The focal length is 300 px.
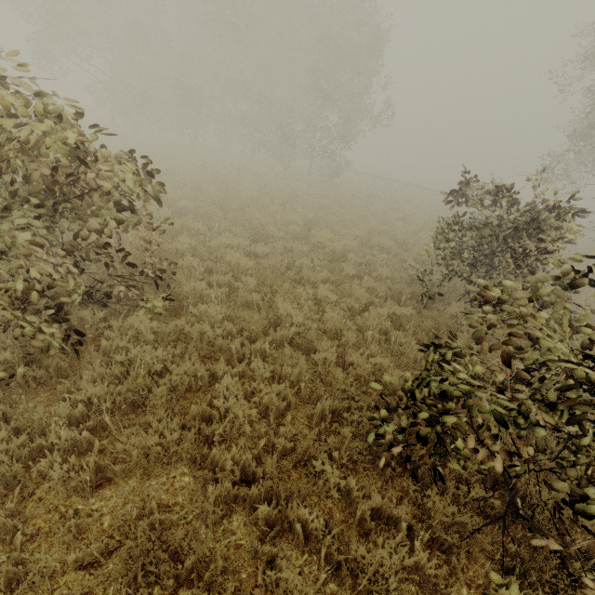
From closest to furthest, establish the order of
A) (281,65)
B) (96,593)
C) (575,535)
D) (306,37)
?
(96,593), (575,535), (306,37), (281,65)

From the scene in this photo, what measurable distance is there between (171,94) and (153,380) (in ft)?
83.4

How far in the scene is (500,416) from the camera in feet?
7.82

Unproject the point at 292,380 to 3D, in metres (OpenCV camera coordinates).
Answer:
(-0.08, 1.35, 4.81)

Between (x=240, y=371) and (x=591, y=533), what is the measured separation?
4018 millimetres

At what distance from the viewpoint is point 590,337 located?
9.75 feet

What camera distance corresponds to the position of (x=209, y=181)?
50.5 ft

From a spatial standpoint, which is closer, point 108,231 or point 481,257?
point 108,231

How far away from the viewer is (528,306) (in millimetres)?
2920

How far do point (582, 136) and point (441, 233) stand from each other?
14.7 meters

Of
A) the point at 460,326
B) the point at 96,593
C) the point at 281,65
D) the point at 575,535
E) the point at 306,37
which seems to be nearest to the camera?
the point at 96,593

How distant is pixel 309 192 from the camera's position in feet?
63.0

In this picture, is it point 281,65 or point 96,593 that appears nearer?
point 96,593

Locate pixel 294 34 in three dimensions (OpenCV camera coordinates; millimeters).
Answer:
(-214, -17298, 19594)

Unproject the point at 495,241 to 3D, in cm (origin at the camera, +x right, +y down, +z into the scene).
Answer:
(419, -119, 629)

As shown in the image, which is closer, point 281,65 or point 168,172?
point 168,172

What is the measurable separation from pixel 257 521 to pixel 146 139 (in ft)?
97.4

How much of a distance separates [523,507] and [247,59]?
91.6 feet

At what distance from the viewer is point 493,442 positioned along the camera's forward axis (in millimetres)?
2760

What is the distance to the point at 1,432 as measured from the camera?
2.87m

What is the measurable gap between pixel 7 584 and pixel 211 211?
10.2m

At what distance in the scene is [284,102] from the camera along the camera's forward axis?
24.0 meters

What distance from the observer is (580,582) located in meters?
2.92
